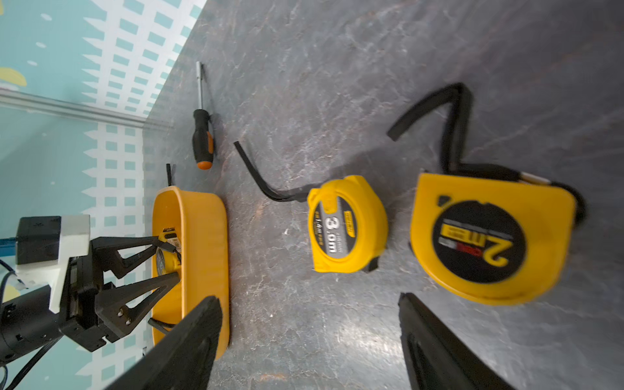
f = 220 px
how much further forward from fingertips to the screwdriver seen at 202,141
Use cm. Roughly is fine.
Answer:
Around 27cm
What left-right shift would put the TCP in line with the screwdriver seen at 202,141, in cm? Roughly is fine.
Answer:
17cm left
